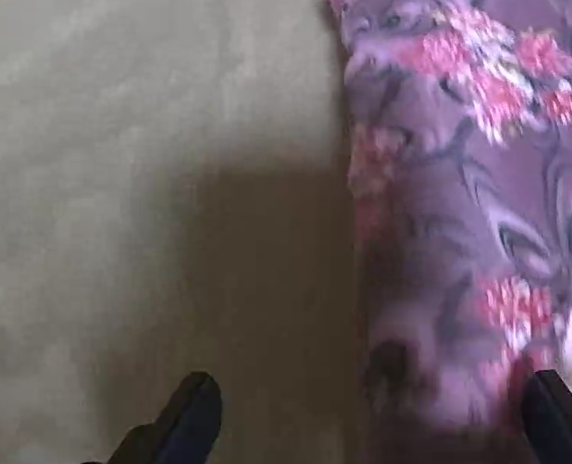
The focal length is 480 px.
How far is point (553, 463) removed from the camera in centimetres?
7.8

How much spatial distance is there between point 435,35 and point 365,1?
3.2 centimetres

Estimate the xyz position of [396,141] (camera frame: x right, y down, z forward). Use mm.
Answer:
(29, -24, 125)

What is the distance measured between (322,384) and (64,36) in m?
0.256

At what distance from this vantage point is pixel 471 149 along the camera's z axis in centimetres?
12.2

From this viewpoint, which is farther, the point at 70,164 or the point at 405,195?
the point at 70,164

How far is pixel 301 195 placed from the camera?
17.8cm

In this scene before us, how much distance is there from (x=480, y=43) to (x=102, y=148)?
0.162 metres

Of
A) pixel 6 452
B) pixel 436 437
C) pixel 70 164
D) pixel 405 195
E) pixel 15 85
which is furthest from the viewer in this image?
pixel 15 85

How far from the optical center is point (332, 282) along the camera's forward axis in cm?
16.1

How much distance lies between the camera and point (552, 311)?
106 millimetres

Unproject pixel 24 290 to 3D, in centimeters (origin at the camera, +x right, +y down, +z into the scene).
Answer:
(-10.8, 2.2, 17.4)

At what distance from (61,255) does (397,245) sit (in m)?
0.134

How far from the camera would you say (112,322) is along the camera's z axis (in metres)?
0.165

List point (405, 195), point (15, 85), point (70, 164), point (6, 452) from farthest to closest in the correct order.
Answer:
point (15, 85)
point (70, 164)
point (6, 452)
point (405, 195)

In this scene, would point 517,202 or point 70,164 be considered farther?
point 70,164

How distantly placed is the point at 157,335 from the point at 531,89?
5.78 inches

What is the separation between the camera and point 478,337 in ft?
0.342

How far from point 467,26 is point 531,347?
10.0 centimetres

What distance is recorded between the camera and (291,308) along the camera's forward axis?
16.0cm

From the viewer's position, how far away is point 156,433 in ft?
0.278

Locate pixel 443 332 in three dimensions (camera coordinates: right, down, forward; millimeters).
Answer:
(36, 23, 106)

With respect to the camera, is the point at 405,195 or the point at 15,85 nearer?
the point at 405,195
